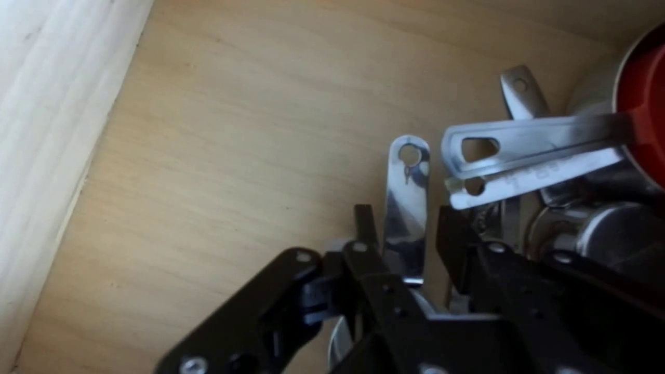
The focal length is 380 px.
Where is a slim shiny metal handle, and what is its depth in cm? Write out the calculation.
Location: (405, 222)
Edge pixels: (386, 208), (427, 211)
Span in pixels = √((427 - 386)² + (211 - 208)²) = 41 px
Physical span ≈ 1.8 cm
Depth = focal length · physical span / span in pixels = 380 · 1.8 / 41 = 16.7 cm
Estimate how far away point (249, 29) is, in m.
0.192
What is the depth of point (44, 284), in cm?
17.9
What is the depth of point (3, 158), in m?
0.138
